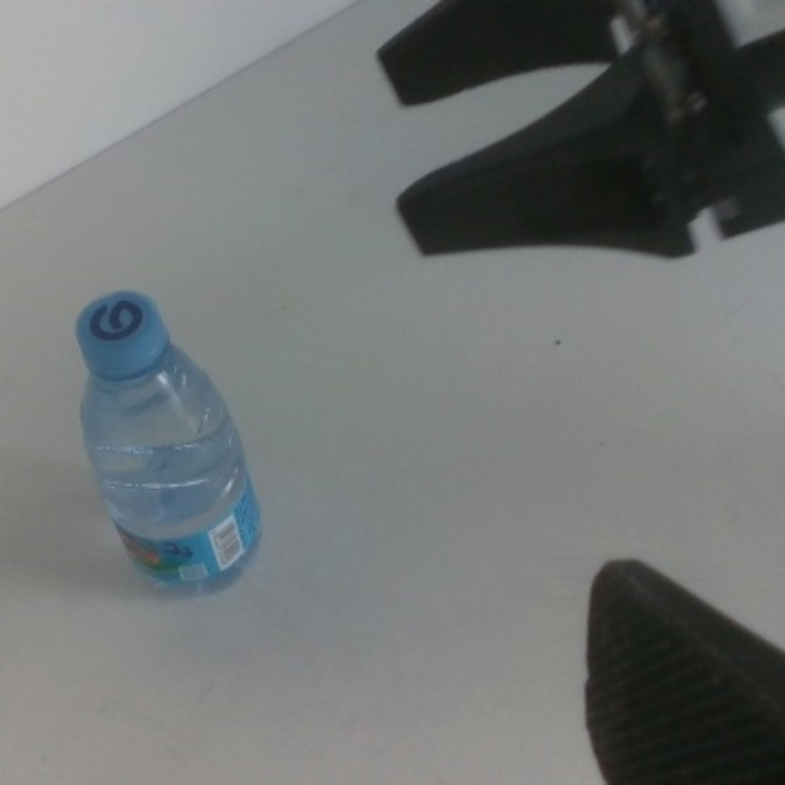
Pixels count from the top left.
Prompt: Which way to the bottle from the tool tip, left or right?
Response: left

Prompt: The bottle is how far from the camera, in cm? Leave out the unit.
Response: 37.5

